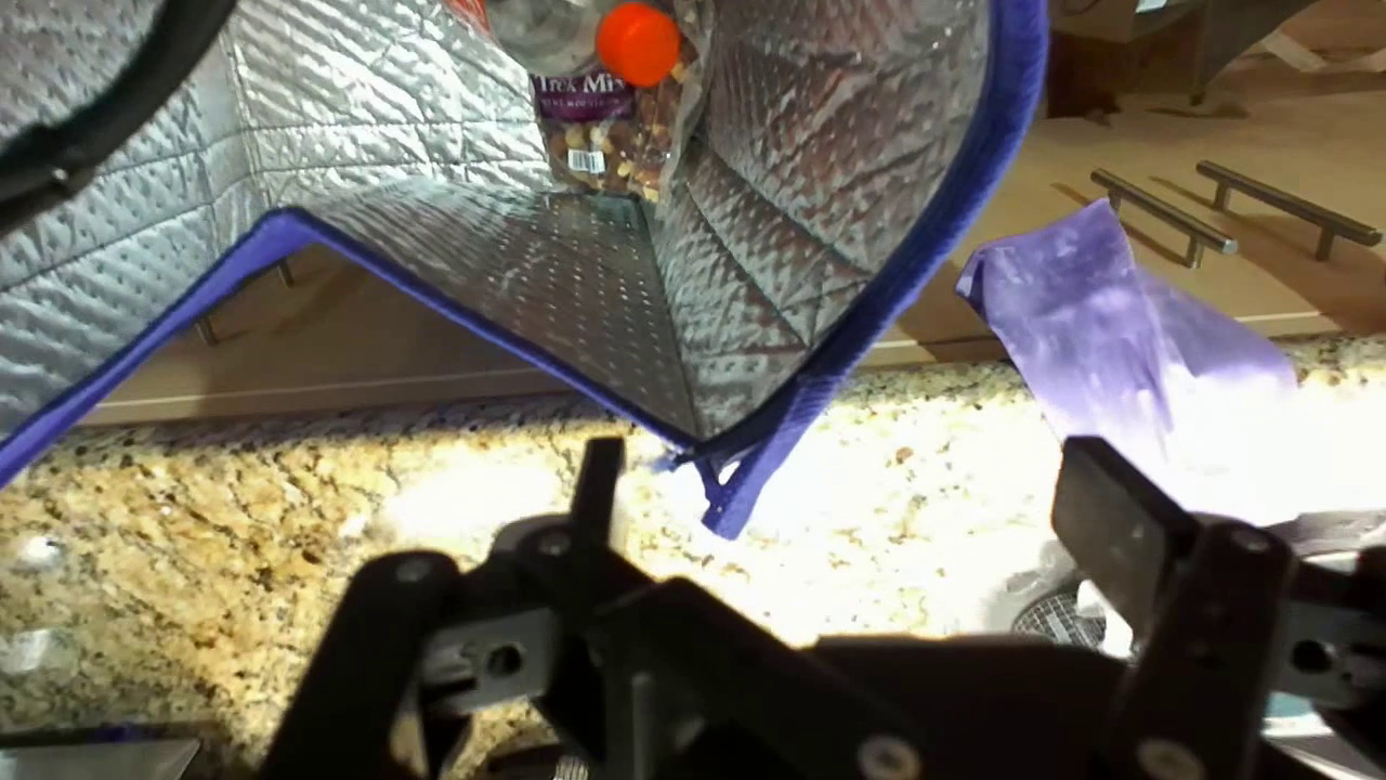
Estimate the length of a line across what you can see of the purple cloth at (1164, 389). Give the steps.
True size ~ 17.2 cm
Endpoints: (993, 243), (1266, 476)
Size in pixels = sqrt((1266 - 993)**2 + (476 - 243)**2) = 359 px
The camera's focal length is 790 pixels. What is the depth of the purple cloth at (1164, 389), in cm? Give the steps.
Distance = focal length * true size / size in pixels = 790 * 17.2 / 359 = 37.8 cm
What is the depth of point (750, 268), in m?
0.32
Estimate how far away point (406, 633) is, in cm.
9.6
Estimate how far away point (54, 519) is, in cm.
42.1
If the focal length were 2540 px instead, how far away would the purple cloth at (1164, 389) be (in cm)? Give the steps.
Distance = focal length * true size / size in pixels = 2540 * 17.2 / 359 = 121.7 cm
